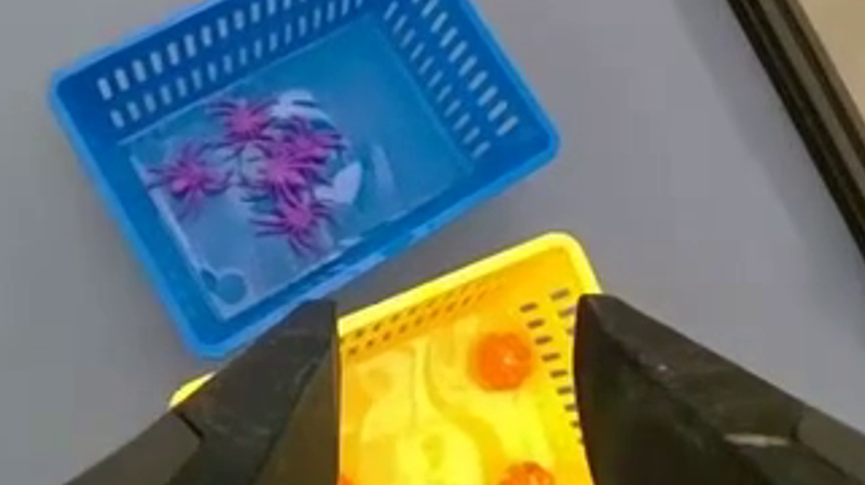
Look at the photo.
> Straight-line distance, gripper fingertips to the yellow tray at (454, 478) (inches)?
9.6 inches.
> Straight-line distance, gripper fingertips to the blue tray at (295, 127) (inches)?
10.3 inches.
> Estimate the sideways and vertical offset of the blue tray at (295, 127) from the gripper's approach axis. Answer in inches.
Left: 1.6 inches, then down: 1.7 inches.
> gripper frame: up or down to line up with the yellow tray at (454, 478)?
Down.
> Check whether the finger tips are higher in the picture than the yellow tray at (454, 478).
Yes.
